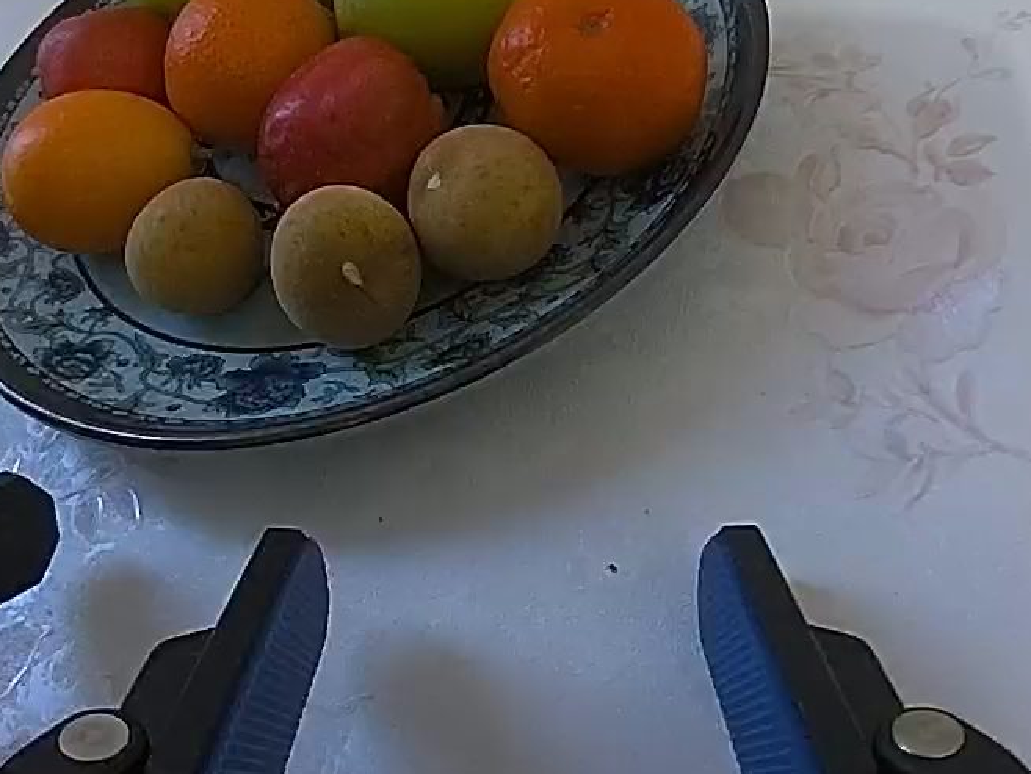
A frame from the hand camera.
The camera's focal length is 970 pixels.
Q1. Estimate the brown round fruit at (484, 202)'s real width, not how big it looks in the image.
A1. 0.023m

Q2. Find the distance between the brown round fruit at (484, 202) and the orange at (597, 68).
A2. 0.028m

